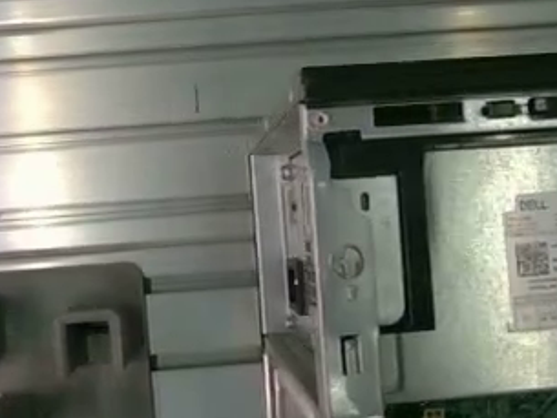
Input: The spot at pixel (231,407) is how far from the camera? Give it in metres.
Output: 0.374 metres.
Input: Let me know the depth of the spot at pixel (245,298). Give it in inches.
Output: 14.8 inches.
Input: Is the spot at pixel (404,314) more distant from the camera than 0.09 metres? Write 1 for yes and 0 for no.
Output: 1
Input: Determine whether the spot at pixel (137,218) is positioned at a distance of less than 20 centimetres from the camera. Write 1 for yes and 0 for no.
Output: 0
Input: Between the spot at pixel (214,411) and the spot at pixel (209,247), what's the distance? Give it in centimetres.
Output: 8.4 centimetres.
